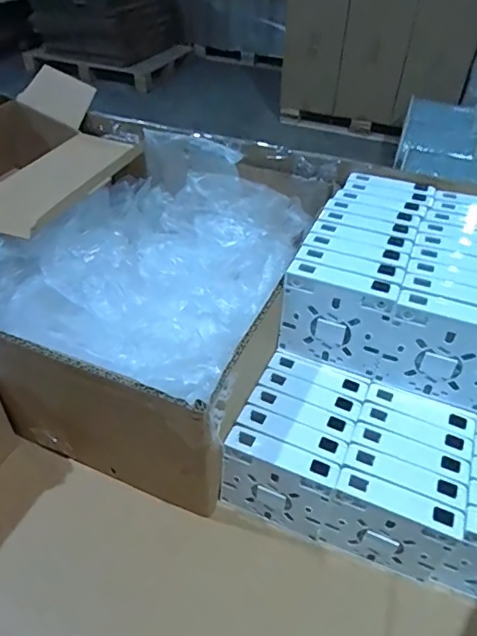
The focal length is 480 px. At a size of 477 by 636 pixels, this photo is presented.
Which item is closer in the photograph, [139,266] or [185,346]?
[185,346]

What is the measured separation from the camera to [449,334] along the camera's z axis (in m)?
0.35

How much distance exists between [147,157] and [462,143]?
2.17 metres

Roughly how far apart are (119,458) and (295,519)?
5.92 inches

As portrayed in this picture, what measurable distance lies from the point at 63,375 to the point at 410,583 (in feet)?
1.00

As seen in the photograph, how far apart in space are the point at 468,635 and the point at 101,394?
318 millimetres

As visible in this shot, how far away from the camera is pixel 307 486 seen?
1.130 feet

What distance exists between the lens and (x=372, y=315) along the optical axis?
1.196 ft

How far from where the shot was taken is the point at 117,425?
0.36 metres

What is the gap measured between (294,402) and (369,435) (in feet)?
0.21

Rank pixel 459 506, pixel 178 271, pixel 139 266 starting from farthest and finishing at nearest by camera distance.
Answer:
1. pixel 139 266
2. pixel 178 271
3. pixel 459 506

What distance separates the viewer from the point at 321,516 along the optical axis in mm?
364

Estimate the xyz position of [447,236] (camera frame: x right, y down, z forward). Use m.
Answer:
(0.182, -0.071, 0.415)

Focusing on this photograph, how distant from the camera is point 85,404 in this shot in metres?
0.36

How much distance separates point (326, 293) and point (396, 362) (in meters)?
0.08

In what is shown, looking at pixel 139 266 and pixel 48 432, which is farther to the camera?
pixel 139 266

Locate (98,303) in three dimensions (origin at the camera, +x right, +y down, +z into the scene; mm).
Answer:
(-115, -12, 390)

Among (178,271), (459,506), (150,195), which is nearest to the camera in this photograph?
(459,506)

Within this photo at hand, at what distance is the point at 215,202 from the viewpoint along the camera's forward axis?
21.52 inches

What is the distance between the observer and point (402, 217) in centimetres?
43.0

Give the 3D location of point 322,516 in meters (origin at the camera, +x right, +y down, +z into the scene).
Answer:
(0.064, 0.151, 0.364)

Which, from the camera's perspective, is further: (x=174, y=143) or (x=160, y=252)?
(x=174, y=143)

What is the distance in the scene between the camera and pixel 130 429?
0.35m
